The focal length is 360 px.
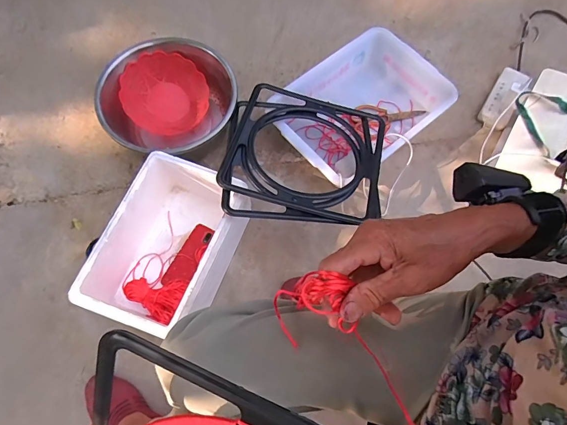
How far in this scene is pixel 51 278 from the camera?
2.696 feet

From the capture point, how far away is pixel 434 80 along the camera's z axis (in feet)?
3.040

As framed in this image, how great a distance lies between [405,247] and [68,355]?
76.1 centimetres

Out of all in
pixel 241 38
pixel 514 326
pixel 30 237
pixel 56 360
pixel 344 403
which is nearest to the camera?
pixel 514 326

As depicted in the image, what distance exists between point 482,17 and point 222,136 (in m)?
0.908

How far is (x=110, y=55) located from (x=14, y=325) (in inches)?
30.10

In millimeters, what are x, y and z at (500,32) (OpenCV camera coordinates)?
(660, -541, 1086)

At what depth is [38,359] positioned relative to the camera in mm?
736

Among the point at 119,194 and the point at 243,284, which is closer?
the point at 243,284

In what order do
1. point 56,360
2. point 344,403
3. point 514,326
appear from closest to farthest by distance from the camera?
point 514,326
point 344,403
point 56,360

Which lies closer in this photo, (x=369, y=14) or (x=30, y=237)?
(x=30, y=237)

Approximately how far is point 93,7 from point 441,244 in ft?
4.214

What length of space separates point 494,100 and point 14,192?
4.127ft

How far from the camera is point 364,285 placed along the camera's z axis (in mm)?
271

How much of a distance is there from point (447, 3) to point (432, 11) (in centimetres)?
6.0

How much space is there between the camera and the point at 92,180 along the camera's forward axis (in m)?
0.920

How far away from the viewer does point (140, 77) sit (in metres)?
0.957

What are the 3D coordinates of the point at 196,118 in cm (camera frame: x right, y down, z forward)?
(-22.4, -24.4, 96.8)

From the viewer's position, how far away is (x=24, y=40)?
3.641 feet

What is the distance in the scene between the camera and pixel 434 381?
33.4cm

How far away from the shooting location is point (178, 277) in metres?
0.792

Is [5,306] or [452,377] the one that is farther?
[5,306]

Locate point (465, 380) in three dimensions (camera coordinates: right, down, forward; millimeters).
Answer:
(162, 149, 298)
